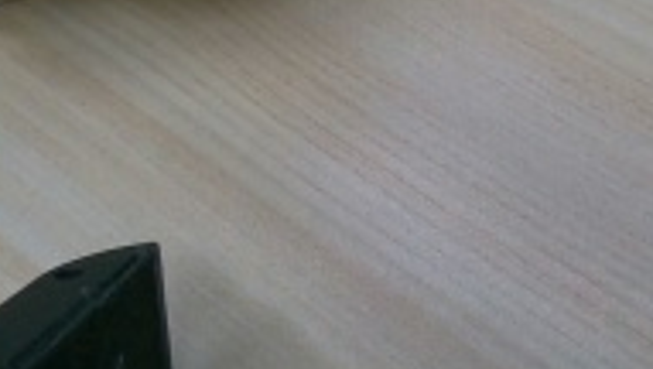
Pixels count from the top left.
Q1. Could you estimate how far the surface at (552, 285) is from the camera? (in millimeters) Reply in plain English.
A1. It's roughly 101 mm from the lens.

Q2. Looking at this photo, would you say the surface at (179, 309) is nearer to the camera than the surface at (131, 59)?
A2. yes

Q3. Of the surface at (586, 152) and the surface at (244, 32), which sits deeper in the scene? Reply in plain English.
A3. The surface at (244, 32), by depth.

